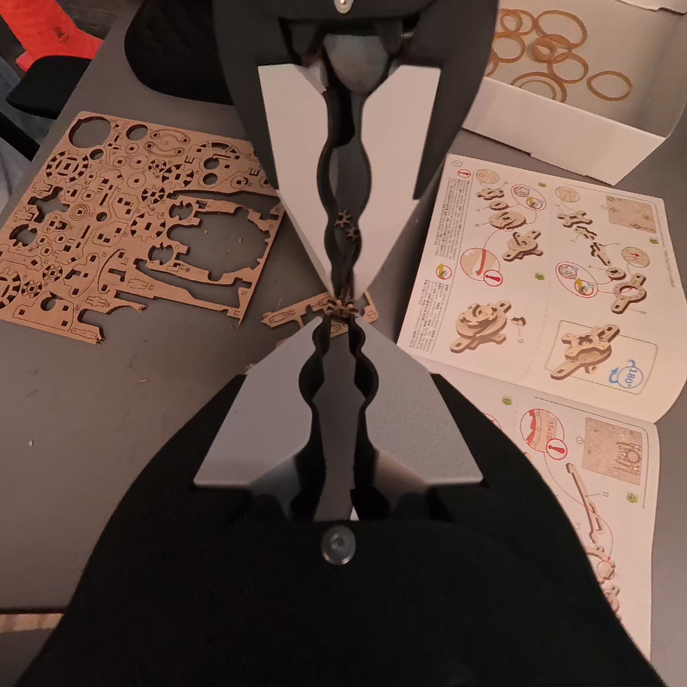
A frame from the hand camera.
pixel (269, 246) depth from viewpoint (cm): 18.3
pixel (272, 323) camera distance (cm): 17.3
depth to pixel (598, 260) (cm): 16.6
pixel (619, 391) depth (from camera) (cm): 15.1
